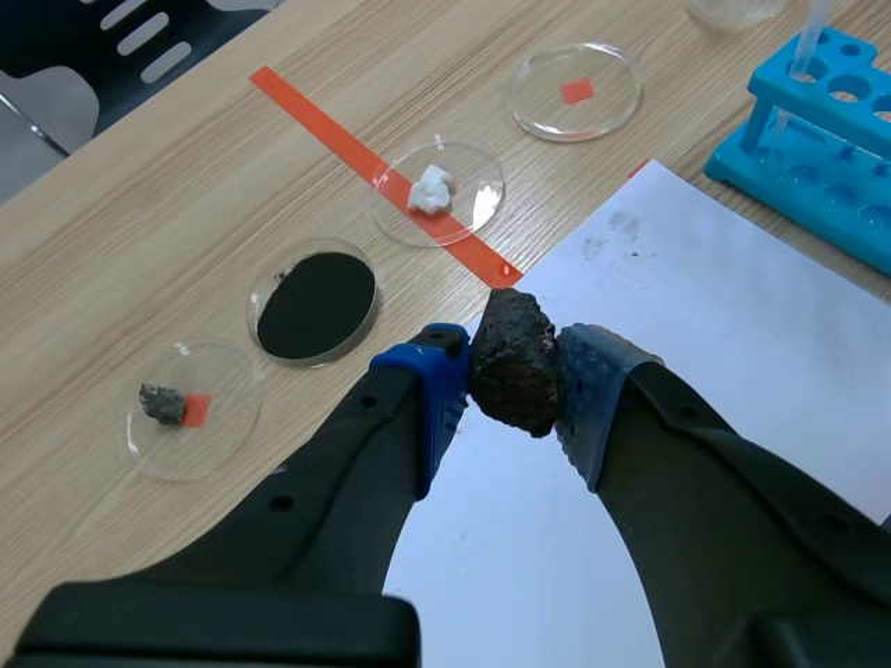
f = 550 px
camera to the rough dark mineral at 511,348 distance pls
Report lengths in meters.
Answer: 0.132 m
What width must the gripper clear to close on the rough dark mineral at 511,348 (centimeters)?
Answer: 2.1 cm
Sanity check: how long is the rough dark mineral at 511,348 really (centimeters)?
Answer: 3.6 cm
